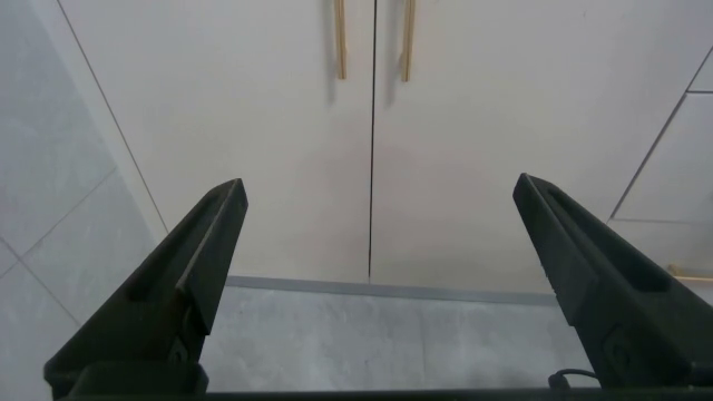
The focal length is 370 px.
Which has more distance from the camera: the white cabinet doors seen at (446,166) or the grey tiled floor seen at (368,334)? The grey tiled floor.
How much farther than point (58,99) is point (111,154) from the camera? About 0.10 meters.
How much distance separates the camera from point (573,116)? About 0.48 meters.
Of point (153,196) and point (97,121), which one is farther from the camera? Point (153,196).
So how far away from us is point (165,185) in this picture? About 0.62 meters.
